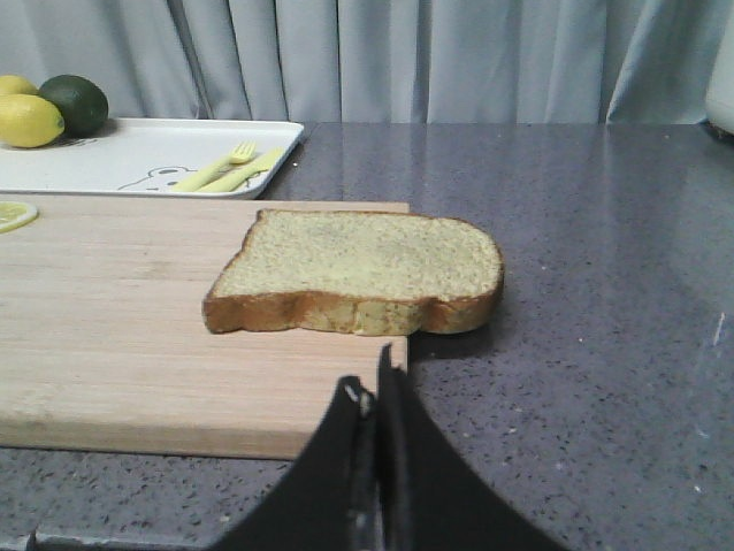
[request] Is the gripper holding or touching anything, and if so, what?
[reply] Nothing that I can see.
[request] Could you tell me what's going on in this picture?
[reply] A dark gripper points toward a slice of bread that hangs over the edge of a wooden board on a dark speckled counter, with a white tray, yellow utensils and some fruit behind it.
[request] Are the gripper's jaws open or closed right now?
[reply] They look closed.
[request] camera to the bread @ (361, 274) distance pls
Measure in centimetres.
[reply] 28.0
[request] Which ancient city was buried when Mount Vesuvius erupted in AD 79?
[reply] Pompeii was buried by the eruption, along with nearby towns such as Herculaneum.
